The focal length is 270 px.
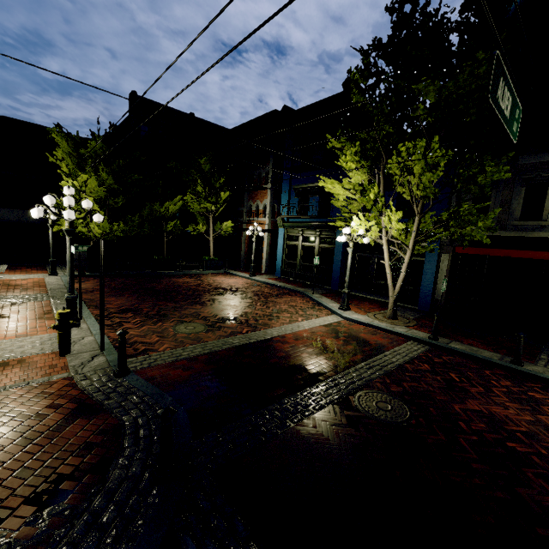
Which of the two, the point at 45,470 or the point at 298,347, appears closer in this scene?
the point at 45,470

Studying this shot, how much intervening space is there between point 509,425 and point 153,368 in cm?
684

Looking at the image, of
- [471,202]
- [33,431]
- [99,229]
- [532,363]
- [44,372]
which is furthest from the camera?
[99,229]

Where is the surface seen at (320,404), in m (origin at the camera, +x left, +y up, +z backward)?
(-0.84, -2.37, -5.01)

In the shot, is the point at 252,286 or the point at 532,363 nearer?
the point at 532,363

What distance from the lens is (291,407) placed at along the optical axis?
4863mm

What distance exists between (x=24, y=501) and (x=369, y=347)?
737 cm

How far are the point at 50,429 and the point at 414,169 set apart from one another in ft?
35.7

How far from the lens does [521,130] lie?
10.4m

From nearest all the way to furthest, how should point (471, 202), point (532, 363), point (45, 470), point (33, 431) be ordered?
point (45, 470) → point (33, 431) → point (532, 363) → point (471, 202)

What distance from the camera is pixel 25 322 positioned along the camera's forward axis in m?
7.59

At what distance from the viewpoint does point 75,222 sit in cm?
1448

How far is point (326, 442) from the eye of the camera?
409cm

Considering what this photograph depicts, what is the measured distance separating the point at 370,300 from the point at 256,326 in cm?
742

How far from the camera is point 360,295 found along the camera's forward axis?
15.1 metres

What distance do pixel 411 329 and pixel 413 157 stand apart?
5.75 metres

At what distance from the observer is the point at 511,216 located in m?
10.6

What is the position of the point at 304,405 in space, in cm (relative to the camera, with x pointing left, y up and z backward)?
(-53, -235, -494)

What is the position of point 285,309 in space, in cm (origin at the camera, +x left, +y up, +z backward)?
(-45, -146, -1155)

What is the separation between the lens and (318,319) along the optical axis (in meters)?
10.4

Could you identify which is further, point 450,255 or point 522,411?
point 450,255

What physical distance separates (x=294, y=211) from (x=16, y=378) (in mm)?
16495

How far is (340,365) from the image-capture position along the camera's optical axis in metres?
6.63
